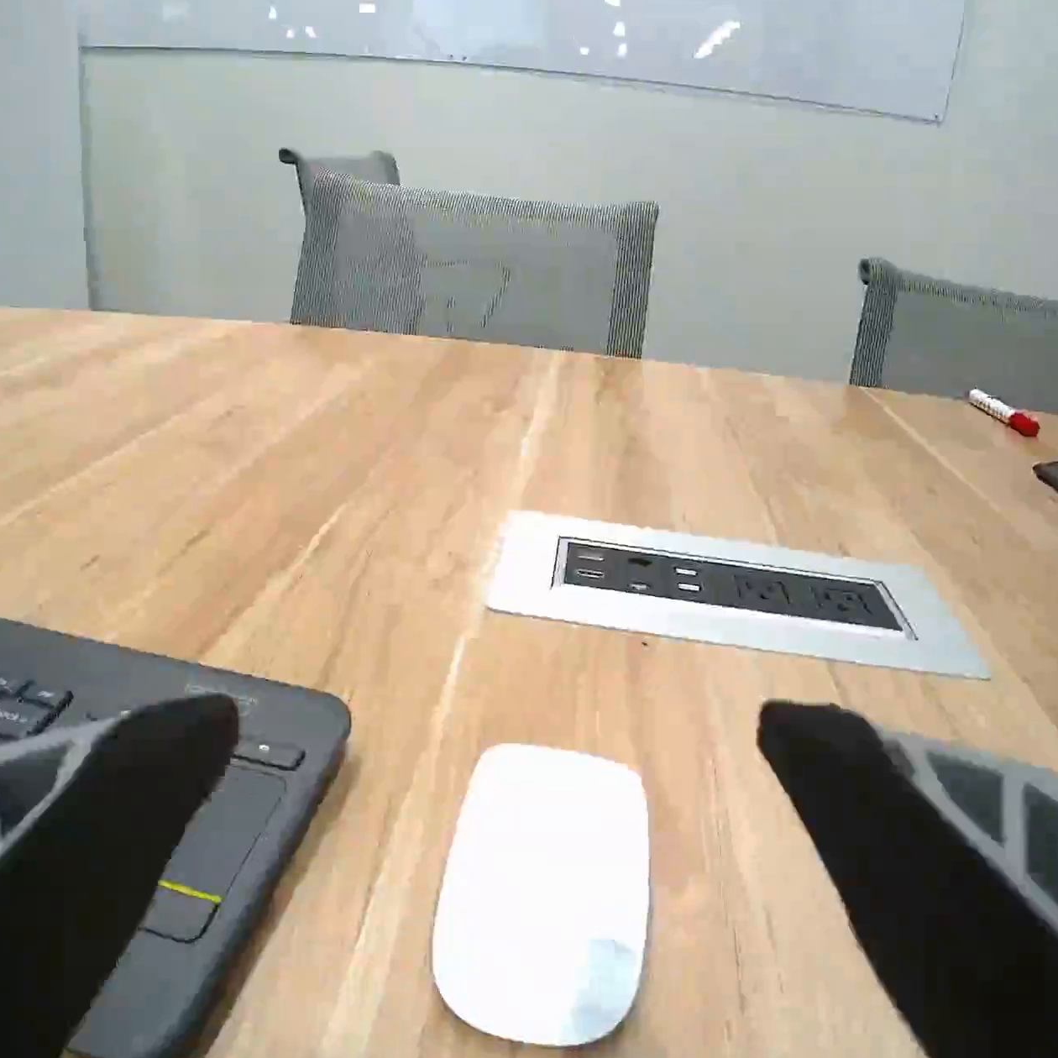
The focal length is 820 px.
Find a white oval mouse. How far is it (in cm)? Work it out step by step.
Location: (541, 929)
Edge pixels: (441, 882), (648, 910)
Apparent size = √((648 - 441)² + (910 - 882)²) = 209 px
Actual size ≈ 6.2 cm
Depth = focal length · actual size / apparent size = 820 · 6.2 / 209 = 24.3 cm
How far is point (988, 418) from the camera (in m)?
0.875
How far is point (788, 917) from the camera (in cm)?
23.6
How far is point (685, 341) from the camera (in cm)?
264.5
